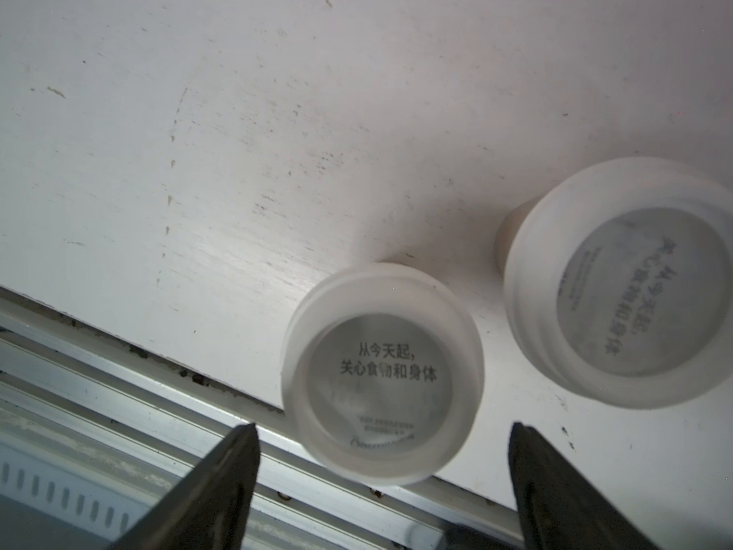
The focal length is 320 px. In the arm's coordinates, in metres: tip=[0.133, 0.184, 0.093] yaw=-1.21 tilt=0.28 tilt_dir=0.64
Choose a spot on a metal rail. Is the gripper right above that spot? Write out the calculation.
Metal rail: at (37, 351)
Where the gripper would land: (390, 323)
Gap right in the picture ≈ -0.224 m
Gap up in the picture ≈ -0.028 m
Picture right, in the arm's axes = (cos(yaw), sin(yaw)) = (cos(-1.21), sin(-1.21)) = (0.353, -0.936)
Picture up, in the arm's axes = (-sin(yaw), cos(yaw)) = (0.936, 0.353)
Move = gap right × picture right + gap up × picture up = -0.224 × (0.353, -0.936) + (-0.028) × (0.936, 0.353) = (-0.105, 0.200) m
Target = tip + move = (0.133, 0.184) + (-0.105, 0.200) = (0.028, 0.384) m
Distance to move = √((-0.105)² + 0.200²) = 0.226 m
Lined up (within 0.02 m)? 0.226 ≥ 0.02, so no
